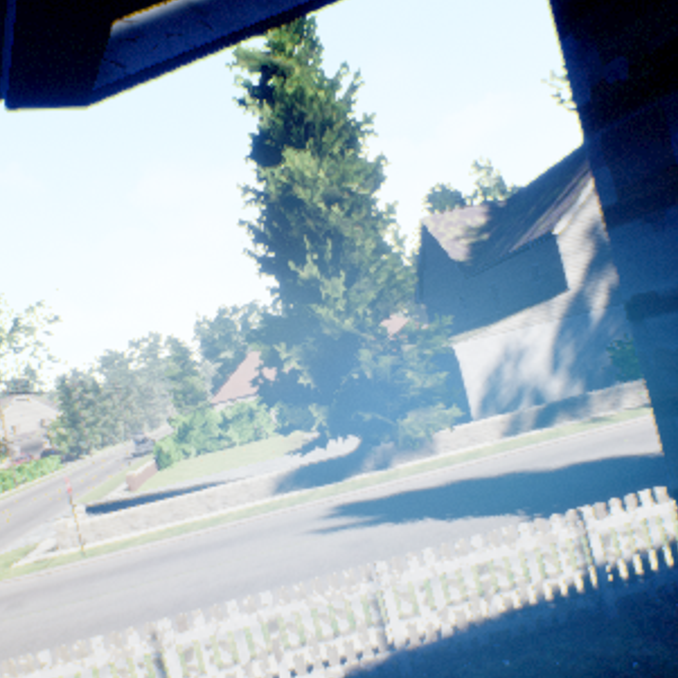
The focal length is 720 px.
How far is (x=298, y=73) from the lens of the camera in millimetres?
24413

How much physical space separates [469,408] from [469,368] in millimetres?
1564

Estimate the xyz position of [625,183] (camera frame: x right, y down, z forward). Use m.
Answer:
(0.66, -0.36, 1.73)

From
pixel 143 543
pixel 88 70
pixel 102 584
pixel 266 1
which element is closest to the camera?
pixel 88 70

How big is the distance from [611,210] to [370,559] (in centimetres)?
1236

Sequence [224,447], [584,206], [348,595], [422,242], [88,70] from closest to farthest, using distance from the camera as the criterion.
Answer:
[88,70]
[348,595]
[584,206]
[422,242]
[224,447]

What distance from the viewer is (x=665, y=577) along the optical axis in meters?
8.64

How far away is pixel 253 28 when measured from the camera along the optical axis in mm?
1947

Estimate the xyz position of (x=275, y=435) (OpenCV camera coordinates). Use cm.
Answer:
(-489, 731, 5355)

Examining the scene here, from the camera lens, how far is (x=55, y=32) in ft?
4.65

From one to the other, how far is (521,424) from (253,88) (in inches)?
585

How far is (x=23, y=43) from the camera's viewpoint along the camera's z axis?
143 cm

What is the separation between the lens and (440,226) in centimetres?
4306

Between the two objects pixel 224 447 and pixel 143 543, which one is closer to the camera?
pixel 143 543

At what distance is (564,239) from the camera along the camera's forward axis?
1145 inches

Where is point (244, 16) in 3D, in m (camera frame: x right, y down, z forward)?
(-0.26, -0.84, 1.91)

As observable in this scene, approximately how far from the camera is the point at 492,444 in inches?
919

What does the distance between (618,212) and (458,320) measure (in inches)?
1636

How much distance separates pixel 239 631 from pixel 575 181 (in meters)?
27.2

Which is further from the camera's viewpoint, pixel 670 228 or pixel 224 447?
pixel 224 447

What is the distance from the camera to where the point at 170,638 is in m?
7.74

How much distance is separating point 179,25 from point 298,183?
21920 millimetres
